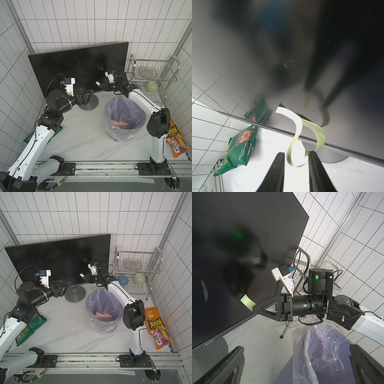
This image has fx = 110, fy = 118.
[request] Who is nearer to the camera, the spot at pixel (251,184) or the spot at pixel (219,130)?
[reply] the spot at pixel (251,184)
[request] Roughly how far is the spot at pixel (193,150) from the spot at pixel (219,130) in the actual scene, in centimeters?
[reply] 13.5 cm
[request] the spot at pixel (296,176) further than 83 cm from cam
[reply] no
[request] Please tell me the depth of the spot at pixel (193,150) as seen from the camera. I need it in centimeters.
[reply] 58.7 cm
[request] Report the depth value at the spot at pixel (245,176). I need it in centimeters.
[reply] 48.0 cm
